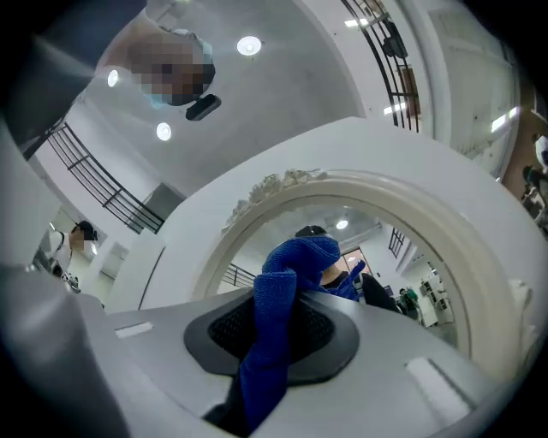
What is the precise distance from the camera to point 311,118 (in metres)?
2.987

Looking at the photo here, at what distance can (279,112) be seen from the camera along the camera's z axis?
9.303 ft

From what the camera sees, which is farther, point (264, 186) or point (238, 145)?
point (238, 145)

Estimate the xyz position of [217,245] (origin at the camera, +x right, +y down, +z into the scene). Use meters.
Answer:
(-0.149, 0.059, 0.328)

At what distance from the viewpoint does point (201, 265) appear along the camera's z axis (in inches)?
12.08

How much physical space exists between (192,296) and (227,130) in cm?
409.0

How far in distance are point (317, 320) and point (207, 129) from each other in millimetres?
4310

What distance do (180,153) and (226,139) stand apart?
1511mm

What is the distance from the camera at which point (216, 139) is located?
10.558 ft

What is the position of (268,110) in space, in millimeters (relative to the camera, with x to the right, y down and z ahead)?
(-116, -2951, 2772)

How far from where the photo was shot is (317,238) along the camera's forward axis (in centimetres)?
10.2

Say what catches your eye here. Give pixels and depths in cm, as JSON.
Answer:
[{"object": "cloth", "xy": [287, 281], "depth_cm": 8.1}]

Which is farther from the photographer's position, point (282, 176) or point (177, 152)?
point (177, 152)

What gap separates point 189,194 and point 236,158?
6.663 feet

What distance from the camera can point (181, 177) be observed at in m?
3.638

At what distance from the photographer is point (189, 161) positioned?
3483 millimetres

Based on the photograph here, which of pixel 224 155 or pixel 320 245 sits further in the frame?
pixel 224 155

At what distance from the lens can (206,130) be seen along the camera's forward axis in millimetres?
2928
